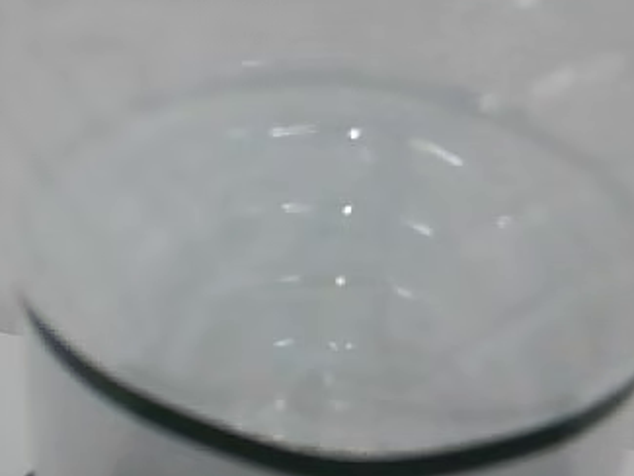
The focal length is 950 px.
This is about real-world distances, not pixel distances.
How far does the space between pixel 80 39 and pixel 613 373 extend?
0.210 meters

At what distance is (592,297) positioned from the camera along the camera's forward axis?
317mm

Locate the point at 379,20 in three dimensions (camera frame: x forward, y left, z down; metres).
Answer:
(0.299, -0.019, -0.067)

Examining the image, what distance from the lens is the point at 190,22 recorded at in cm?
31.0

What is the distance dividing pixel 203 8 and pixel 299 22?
3.4cm

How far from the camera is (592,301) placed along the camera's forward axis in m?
0.318

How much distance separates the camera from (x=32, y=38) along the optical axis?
319 mm

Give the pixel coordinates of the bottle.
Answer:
(336,422)

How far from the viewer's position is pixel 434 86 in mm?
293

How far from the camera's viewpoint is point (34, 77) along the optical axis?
32.5 centimetres

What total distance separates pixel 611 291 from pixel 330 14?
12.8cm

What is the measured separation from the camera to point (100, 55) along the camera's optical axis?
319 millimetres

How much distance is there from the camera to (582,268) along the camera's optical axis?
0.312 meters

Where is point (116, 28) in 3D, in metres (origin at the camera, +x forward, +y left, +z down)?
(0.313, 0.065, -0.068)

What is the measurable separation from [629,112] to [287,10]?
0.358 feet
